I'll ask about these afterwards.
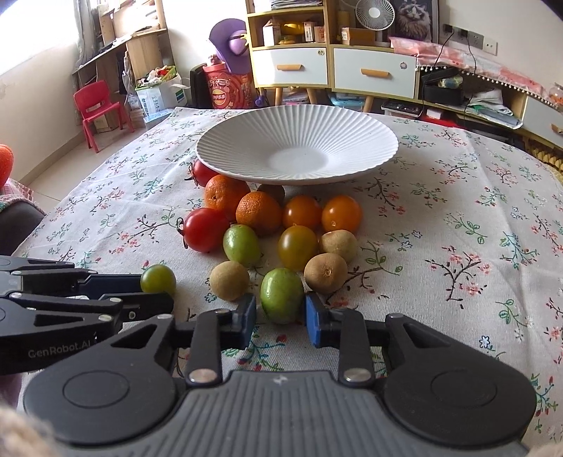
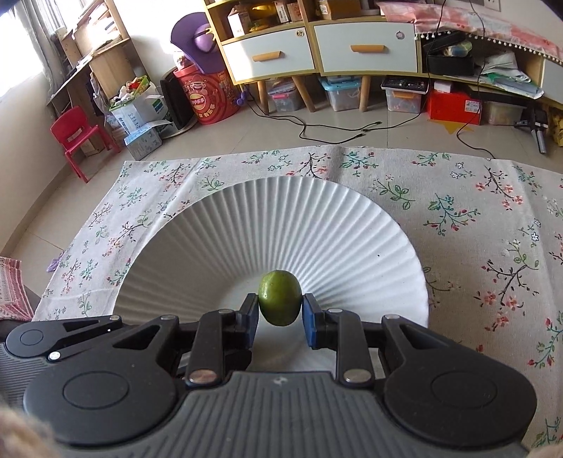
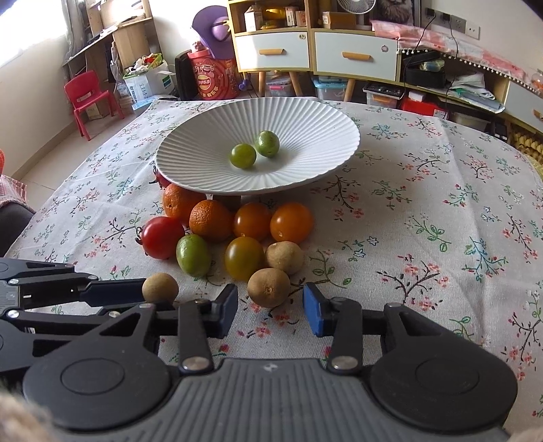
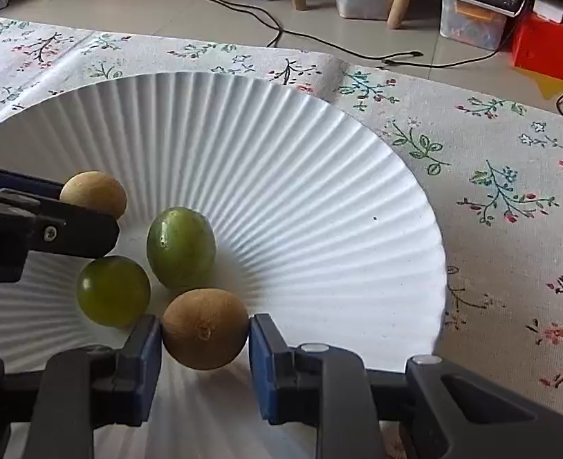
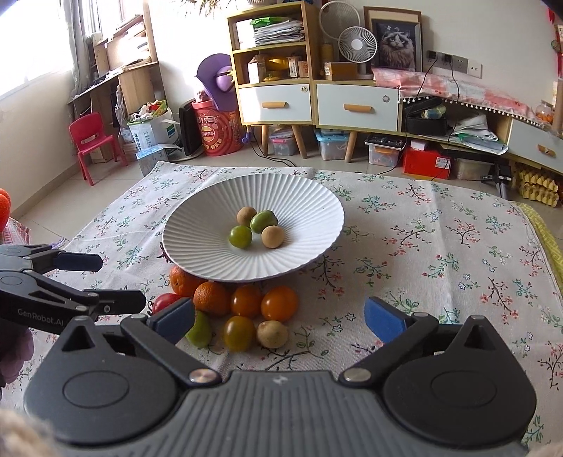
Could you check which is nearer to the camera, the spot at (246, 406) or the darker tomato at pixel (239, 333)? spot at (246, 406)
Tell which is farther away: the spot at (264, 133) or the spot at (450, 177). spot at (264, 133)
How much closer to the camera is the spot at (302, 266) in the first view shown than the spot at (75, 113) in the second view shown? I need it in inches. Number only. 44.5
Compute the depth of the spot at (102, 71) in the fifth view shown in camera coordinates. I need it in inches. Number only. 63.2
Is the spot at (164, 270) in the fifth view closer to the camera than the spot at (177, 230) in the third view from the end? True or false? False.
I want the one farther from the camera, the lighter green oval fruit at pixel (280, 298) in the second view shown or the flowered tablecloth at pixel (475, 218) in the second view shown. flowered tablecloth
